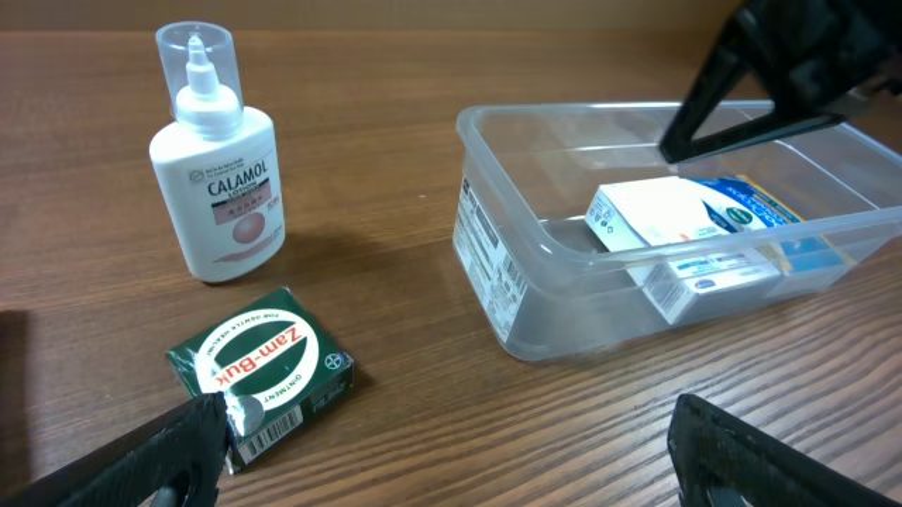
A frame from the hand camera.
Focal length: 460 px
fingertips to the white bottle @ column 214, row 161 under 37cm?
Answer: Yes.
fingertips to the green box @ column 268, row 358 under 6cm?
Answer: No.
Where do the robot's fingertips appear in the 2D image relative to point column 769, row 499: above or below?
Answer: Above.
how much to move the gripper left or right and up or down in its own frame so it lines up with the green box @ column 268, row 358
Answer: Left 8.7cm, then down 6.6cm.
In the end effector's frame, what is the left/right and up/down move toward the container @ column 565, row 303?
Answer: Right 5.6cm, then down 4.8cm.
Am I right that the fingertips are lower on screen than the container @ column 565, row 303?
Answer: Yes.
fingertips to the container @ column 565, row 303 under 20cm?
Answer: Yes.
